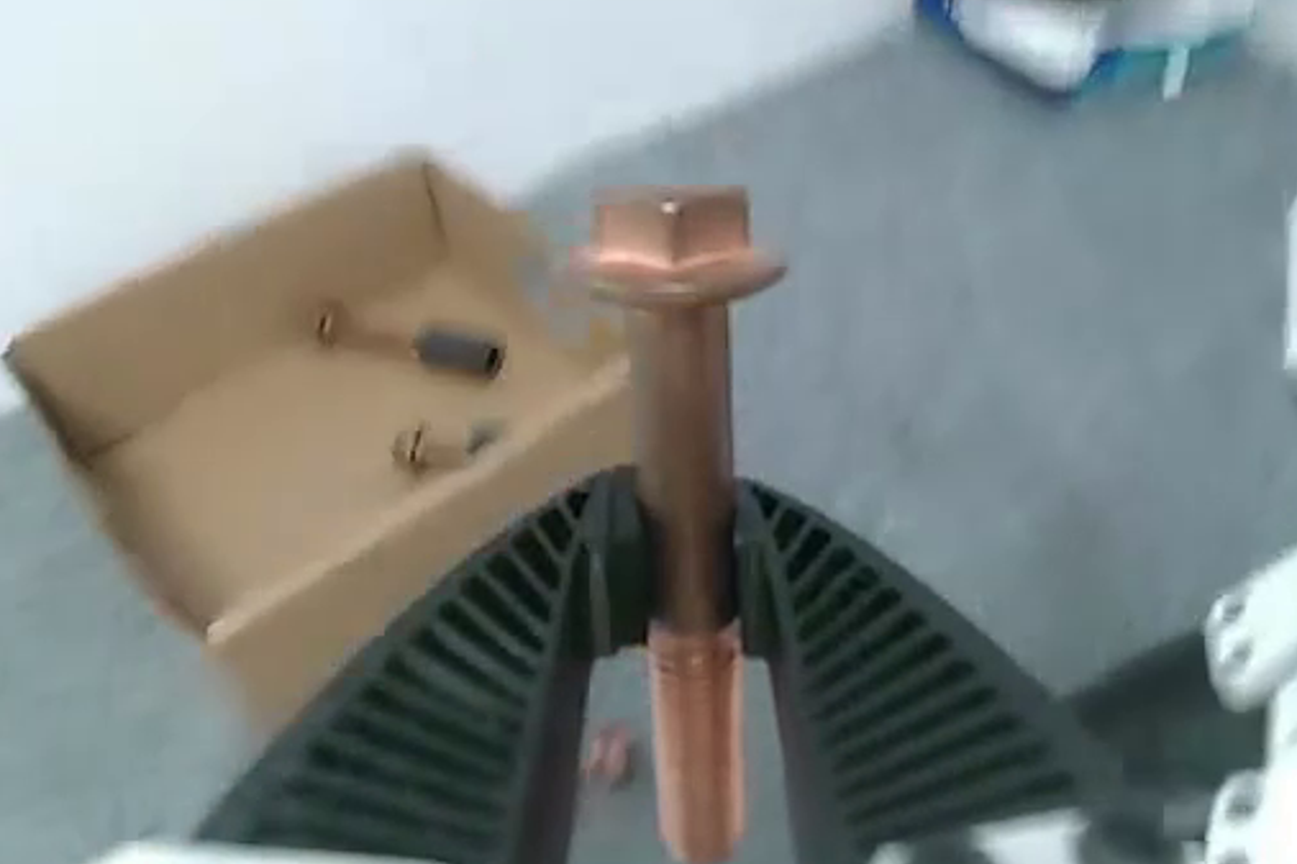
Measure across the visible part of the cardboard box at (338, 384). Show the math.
Actual size ≈ 19.8 cm
Edge pixels: (123, 550), (532, 237)
Size in the image = √((532 − 123)² + (550 − 237)²) = 515 px
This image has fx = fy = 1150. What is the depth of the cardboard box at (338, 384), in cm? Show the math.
Depth = focal length × actual size / size in the image = 1150 × 19.8 / 515 = 44.2 cm
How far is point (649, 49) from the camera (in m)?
0.639
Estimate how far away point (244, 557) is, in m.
0.437
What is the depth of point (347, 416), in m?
0.493
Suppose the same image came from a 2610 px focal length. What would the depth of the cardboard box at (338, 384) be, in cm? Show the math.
Depth = focal length × actual size / size in the image = 2610 × 19.8 / 515 = 100.3 cm
